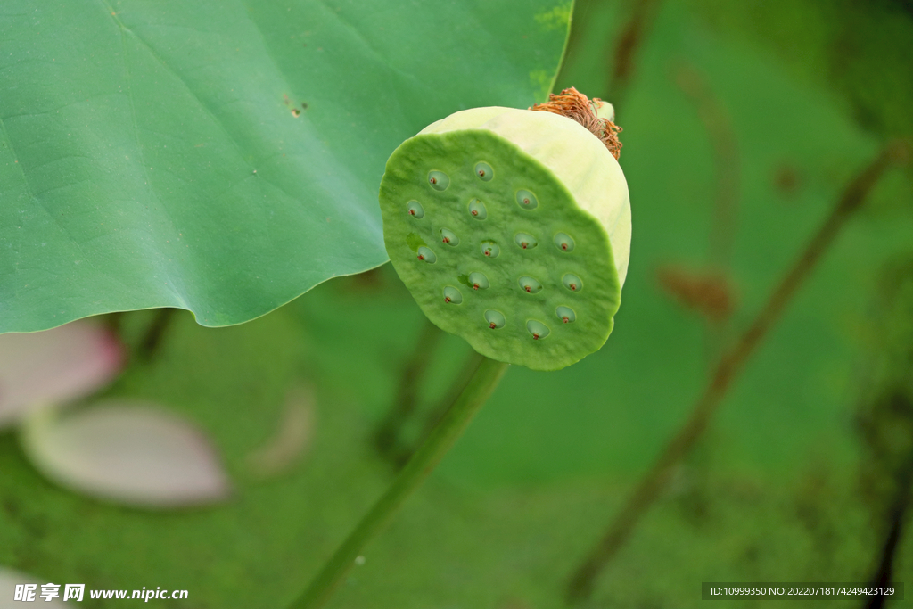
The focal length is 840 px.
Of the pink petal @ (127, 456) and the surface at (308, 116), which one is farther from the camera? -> pink petal @ (127, 456)
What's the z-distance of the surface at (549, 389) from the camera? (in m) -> 0.531
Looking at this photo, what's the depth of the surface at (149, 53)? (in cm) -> 21.4
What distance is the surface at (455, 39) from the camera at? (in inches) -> 9.7
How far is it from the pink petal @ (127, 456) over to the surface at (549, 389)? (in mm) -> 255
